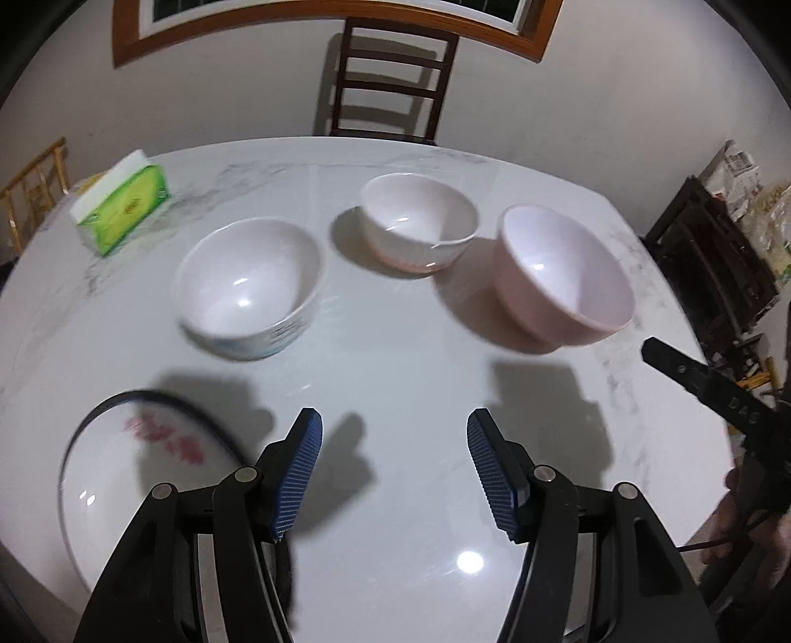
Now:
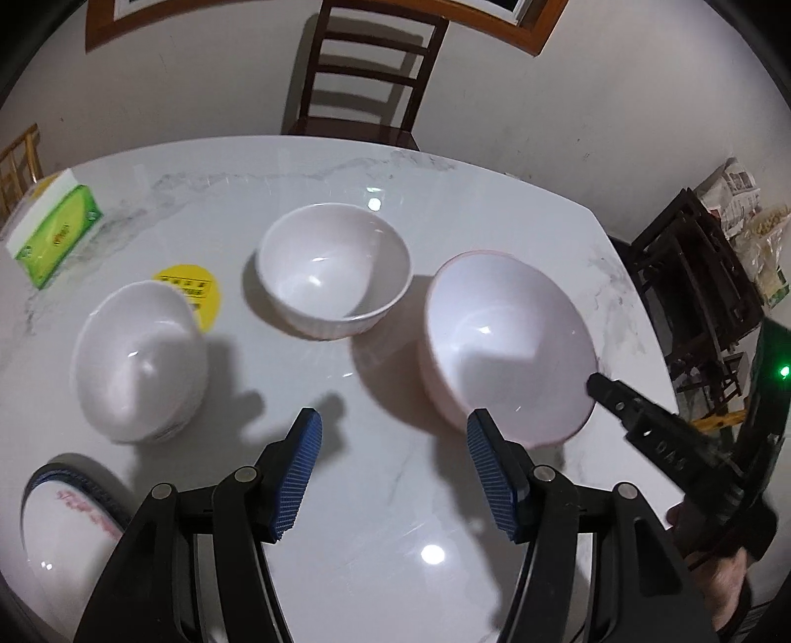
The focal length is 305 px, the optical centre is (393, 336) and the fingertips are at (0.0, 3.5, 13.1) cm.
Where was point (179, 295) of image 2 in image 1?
[298, 224]
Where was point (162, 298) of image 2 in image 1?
[276, 231]
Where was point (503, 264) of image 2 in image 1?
[547, 215]
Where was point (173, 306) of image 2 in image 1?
[287, 238]
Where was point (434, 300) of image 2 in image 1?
[508, 231]
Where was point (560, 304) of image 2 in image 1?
[597, 251]
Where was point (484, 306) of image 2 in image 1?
[538, 252]
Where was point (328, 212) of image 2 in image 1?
[407, 180]
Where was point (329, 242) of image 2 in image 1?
[407, 206]
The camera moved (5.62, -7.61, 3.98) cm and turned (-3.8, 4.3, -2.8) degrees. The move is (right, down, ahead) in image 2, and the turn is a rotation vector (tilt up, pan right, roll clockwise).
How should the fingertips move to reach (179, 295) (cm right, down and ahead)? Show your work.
Same point in image 1: (298, 224)
Lens distortion: significant, but it mostly cancels in the depth
Corrected for the turn = (298, 224) rotated by (3.8, -4.3, 2.8) degrees = (276, 192)
Shift in y = 192 - 295 = -103 px
Pixels from centre = 192 - 336 = -144 px
Depth = (focal length * move down - pixels from centre * move ahead) / shift = (305 * (-7.61) - (-144) * 3.98) / (-103) = (-2321.05 - (-573.12)) / (-103) = -1747.93 / (-103) = 17.0 cm
Right of the camera: about -14.7 cm
Down from the camera: about -2.9 cm
Offset = (right, down, depth) - fingertips = (-14.7, -2.9, 17.0) - (0.0, 3.5, 13.1) = (-14.7, -6.4, 3.9) cm
Is that point where the fingertips would close? no
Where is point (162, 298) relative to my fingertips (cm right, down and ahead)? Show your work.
Same point in image 1: (276, 231)
Lens distortion: significant, but it mostly cancels in the depth
Corrected for the turn = (276, 231) rotated by (3.8, -4.3, 2.8) degrees = (252, 197)
Shift in y = 197 - 298 = -101 px
Pixels from centre = 197 - 336 = -139 px
Depth = (focal length * move down - pixels from centre * move ahead) / shift = (305 * (-7.61) - (-139) * 3.98) / (-101) = (-2321.05 - (-553.22)) / (-101) = -1767.83 / (-101) = 17.5 cm
Right of the camera: about -17.0 cm
Down from the camera: about -2.8 cm
Offset = (right, down, depth) - fingertips = (-17.0, -2.8, 17.5) - (0.0, 3.5, 13.1) = (-17.0, -6.3, 4.4) cm
Is that point where the fingertips would close? no
